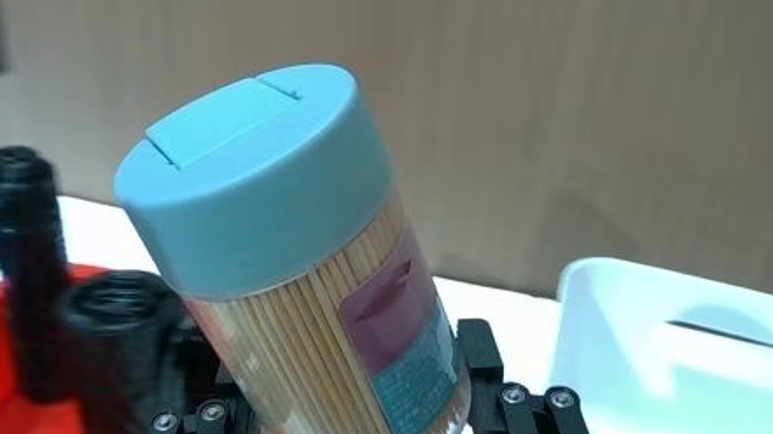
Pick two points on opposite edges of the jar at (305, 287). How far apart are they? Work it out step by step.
Actual size ≈ 4.0 cm
Endpoints: (202, 332), (415, 241)
Apparent size = √((415 - 202)² + (332 - 241)²) = 232 px
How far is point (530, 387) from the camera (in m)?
0.466
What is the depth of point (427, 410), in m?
0.129
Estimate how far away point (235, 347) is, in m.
0.117
